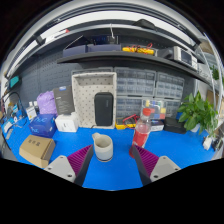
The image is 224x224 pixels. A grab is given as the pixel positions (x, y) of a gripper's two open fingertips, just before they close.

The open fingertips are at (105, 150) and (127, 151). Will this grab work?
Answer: No

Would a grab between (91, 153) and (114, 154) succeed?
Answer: No

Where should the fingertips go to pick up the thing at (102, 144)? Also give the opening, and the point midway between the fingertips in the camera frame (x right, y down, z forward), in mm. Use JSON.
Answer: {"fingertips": [[92, 146], [113, 142]], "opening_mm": 90, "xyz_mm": [-41, 138, 348]}

